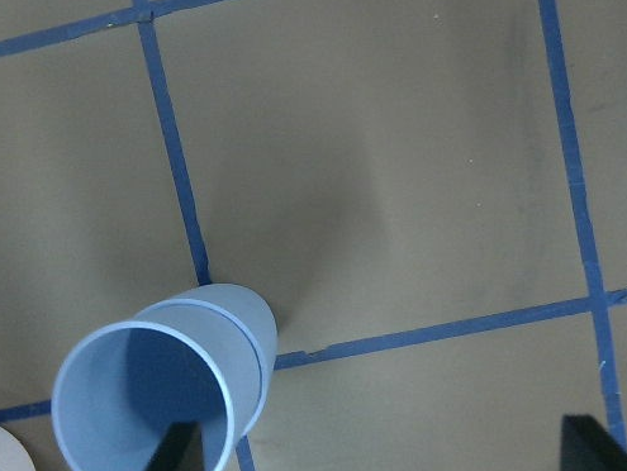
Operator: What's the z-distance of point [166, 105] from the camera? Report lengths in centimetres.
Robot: 37.6 centimetres
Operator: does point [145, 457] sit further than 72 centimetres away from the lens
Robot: No
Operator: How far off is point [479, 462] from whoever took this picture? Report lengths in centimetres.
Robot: 39.4 centimetres
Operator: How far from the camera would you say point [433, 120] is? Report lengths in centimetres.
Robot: 36.2 centimetres
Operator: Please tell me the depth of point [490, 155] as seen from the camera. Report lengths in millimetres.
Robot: 362 millimetres
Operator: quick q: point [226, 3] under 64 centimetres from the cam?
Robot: Yes
